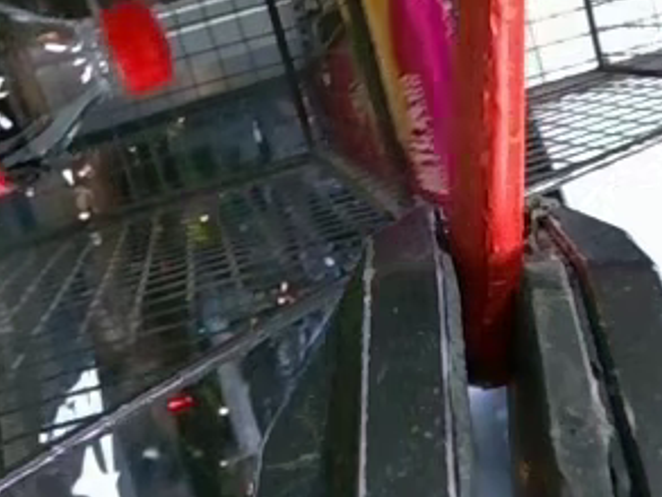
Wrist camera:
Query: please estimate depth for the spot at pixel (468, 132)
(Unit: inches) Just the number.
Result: 3.1
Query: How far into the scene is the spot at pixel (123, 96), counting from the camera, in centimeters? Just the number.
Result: 28.1
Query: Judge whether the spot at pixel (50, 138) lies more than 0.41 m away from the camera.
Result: No
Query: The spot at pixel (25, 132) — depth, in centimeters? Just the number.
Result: 26.5
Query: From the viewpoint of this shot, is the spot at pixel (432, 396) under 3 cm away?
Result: No
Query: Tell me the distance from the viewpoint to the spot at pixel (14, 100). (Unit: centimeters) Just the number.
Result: 26.1
